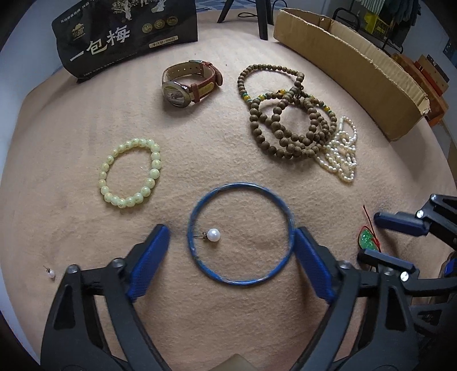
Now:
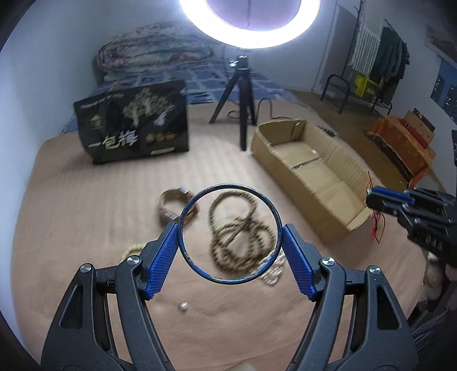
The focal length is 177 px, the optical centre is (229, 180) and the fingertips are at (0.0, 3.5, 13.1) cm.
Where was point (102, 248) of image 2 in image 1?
[78, 165]
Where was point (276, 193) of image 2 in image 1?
[318, 74]
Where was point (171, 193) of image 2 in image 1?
[177, 69]
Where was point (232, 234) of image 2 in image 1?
[278, 107]
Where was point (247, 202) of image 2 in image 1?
[286, 77]
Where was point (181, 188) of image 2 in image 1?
[191, 59]
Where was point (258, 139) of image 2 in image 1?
[286, 16]
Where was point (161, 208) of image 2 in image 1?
[164, 85]
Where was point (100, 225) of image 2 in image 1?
[76, 137]
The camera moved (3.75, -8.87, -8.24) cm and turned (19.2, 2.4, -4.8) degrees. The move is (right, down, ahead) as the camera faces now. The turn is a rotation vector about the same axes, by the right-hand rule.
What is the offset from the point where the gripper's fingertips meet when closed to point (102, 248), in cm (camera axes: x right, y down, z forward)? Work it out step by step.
Same point in image 1: (78, 165)
Lens distortion: too large to triangulate
Estimated depth ≈ 20.2 cm
Right of the camera ≈ -19.1 cm
Down from the camera ≈ 10.3 cm
From the fingertips = (right, down, depth) − fingertips = (-19.1, 10.3, 20.2) − (0.0, 3.5, 13.1) = (-19.1, 6.8, 7.1) cm
Between the fingers? no
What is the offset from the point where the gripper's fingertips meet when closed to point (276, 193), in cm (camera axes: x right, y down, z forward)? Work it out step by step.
Same point in image 1: (318, 74)
Lens distortion: too large to triangulate
Estimated depth ≈ 30.8 cm
Right of the camera ≈ 8.4 cm
Down from the camera ≈ 2.4 cm
From the fingertips = (right, down, depth) − fingertips = (8.4, 2.4, 30.8) − (0.0, 3.5, 13.1) = (8.4, -1.1, 17.7) cm
Between the fingers? no
